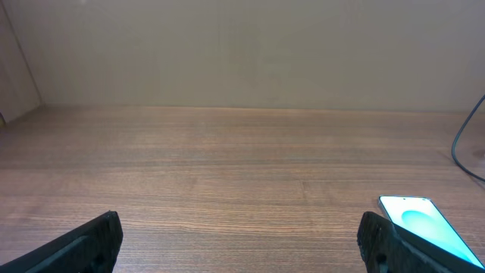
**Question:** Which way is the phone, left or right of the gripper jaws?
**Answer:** right

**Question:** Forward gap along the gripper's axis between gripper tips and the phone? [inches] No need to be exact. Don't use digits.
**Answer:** seven inches

